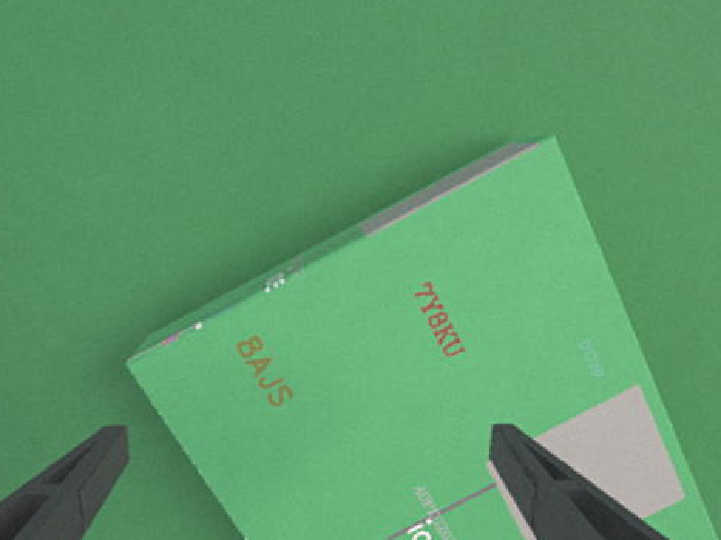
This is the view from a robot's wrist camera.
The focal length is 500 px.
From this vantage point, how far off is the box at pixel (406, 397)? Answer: about 16.1cm
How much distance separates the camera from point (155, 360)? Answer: about 14.7cm
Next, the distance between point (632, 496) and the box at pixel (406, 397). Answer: about 9.0cm
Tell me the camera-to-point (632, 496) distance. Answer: about 18.1cm
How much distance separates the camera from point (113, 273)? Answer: about 16.6cm
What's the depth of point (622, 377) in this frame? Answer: about 17.0cm
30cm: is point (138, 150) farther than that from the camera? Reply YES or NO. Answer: NO
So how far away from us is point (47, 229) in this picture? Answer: about 16.0cm
